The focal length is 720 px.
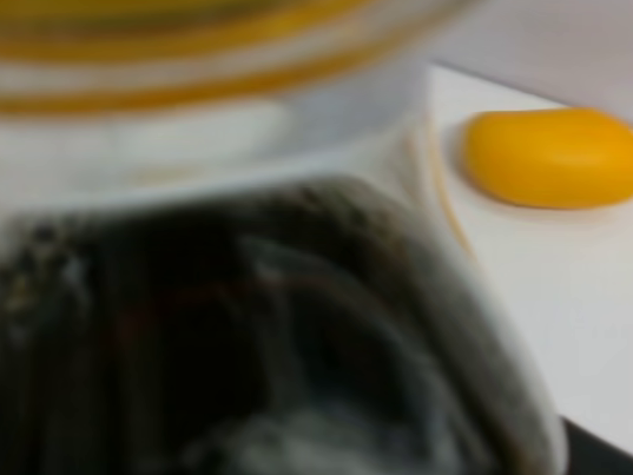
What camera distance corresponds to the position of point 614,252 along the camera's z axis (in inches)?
16.17

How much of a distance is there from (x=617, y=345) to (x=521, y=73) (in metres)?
0.234

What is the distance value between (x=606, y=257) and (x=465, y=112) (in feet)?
0.529

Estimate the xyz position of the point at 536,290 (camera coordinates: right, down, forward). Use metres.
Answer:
(0.121, 0.029, 0.392)

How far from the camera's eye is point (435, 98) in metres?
0.524

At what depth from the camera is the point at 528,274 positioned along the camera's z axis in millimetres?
397

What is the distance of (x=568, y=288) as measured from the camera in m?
0.394

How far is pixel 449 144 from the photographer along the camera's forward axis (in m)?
0.496

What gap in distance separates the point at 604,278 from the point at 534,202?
0.071m

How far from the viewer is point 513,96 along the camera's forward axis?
53.4 cm

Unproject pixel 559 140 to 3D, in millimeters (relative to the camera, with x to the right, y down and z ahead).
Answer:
(150, -60, 444)

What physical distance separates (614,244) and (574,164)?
56 mm

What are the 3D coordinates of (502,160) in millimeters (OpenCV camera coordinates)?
(117, -48, 450)

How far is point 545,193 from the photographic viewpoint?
1.457 ft

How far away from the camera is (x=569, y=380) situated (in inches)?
14.23

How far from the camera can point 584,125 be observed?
1.481 feet
